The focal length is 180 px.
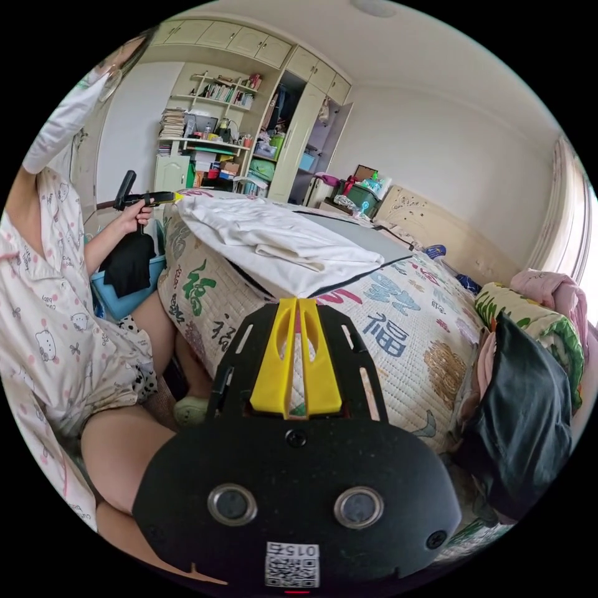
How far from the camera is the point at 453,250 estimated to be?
211.0cm

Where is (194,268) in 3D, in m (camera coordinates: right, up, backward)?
(-0.323, 0.108, -0.477)

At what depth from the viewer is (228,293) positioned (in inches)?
15.08

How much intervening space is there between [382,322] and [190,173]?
12.215ft

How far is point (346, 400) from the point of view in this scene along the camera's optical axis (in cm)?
6.1

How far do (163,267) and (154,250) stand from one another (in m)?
0.150

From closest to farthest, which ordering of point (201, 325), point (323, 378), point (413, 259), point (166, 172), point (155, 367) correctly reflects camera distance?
1. point (323, 378)
2. point (201, 325)
3. point (155, 367)
4. point (413, 259)
5. point (166, 172)

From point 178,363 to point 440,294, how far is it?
1.414 meters

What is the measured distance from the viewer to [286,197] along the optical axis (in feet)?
11.919

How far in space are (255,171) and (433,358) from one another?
12.889ft

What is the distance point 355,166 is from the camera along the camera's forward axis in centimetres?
290.9

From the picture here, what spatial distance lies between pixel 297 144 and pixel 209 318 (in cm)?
413.3

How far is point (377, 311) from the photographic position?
432mm

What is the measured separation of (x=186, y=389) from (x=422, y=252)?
2993 mm

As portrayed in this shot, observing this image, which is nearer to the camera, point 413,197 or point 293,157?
point 413,197

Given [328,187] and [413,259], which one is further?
[328,187]

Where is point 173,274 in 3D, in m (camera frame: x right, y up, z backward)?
(-0.496, 0.115, -0.584)

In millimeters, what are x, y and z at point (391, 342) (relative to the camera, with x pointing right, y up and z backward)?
(197, -83, -347)

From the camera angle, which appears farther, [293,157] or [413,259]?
[293,157]

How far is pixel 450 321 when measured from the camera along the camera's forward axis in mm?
559

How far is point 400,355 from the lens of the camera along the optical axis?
1.056 feet

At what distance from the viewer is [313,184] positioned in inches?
122.22

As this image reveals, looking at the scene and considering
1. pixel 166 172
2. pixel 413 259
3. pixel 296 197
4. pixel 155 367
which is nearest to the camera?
pixel 155 367
